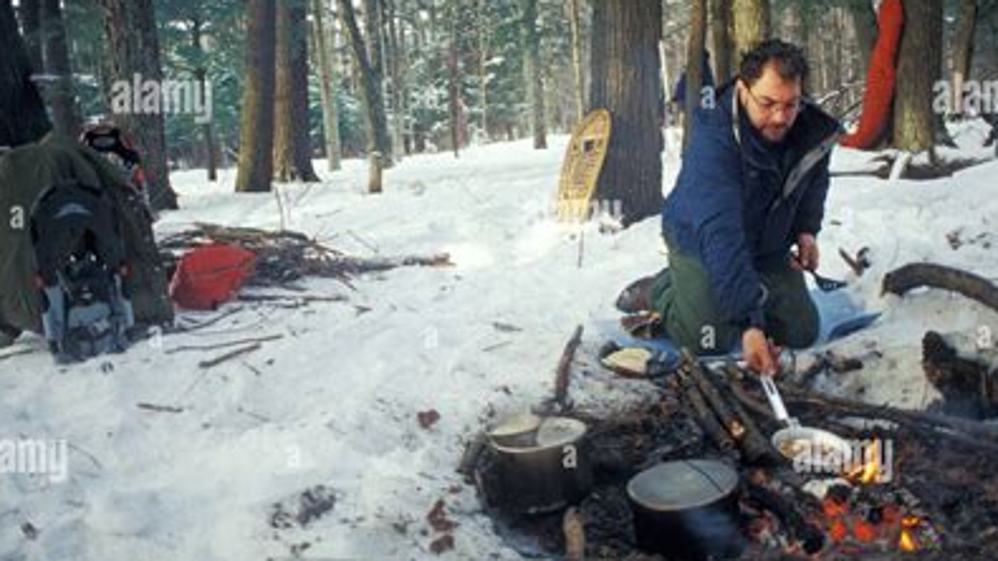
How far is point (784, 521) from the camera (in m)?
3.288
